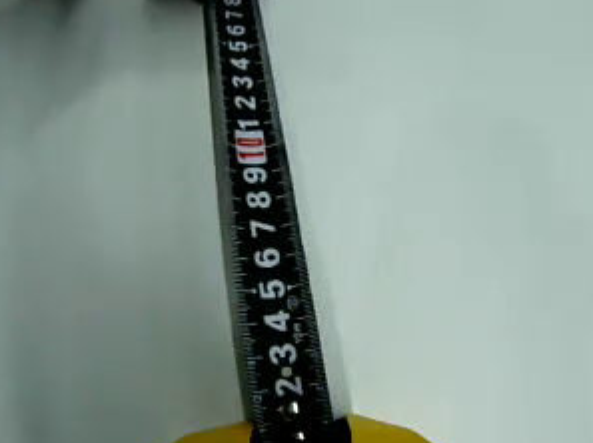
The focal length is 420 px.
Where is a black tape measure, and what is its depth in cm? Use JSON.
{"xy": [276, 320], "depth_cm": 11.8}
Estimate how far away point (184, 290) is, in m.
0.141
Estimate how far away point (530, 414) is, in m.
0.126
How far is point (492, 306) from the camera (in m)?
0.139
